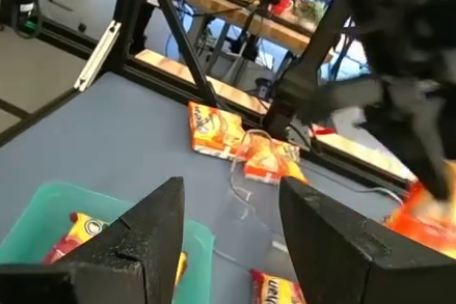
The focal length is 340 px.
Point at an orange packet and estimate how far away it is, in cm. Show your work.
Position in the image: (215, 125)
Edges: (190, 125), (241, 139)
Size in the image = √((241 − 190)² + (139 − 125)²) = 53 px
Physical size ≈ 9.5 cm
Distance from the camera = focal length × physical size ÷ size in the image = 340 × 9.5 ÷ 53 = 60.9 cm
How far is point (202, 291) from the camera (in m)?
0.318
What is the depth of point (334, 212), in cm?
7.9
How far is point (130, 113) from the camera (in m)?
0.613
